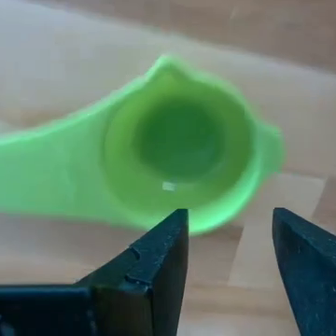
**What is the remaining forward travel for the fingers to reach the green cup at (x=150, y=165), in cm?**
4.3 cm.

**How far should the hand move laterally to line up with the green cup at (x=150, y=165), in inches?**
Left by 1.5 in.

